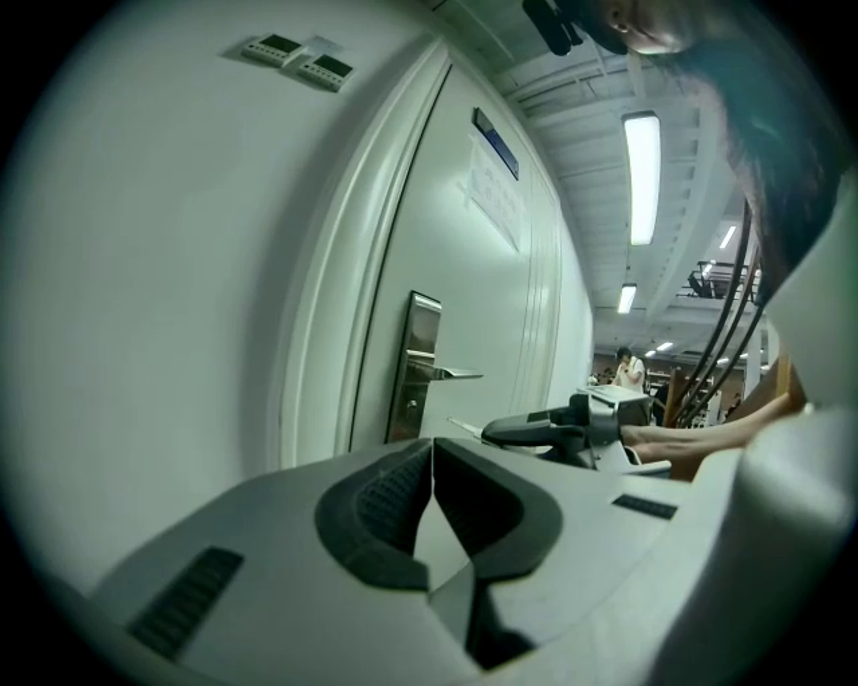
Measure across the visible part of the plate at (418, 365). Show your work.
True size ≈ 8.9 cm
Edges: (398, 365), (452, 374)
Apparent size = √((452 − 398)² + (374 − 365)²) = 55 px
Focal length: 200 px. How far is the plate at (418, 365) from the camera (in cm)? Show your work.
Depth = focal length × true size ÷ apparent size = 200 × 8.9 ÷ 55 = 32.4 cm
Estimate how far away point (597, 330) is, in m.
3.518
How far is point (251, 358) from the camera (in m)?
0.183
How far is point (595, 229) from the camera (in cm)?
161.7
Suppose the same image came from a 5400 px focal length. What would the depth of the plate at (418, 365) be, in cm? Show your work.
Depth = focal length × true size ÷ apparent size = 5400 × 8.9 ÷ 55 = 873.8 cm
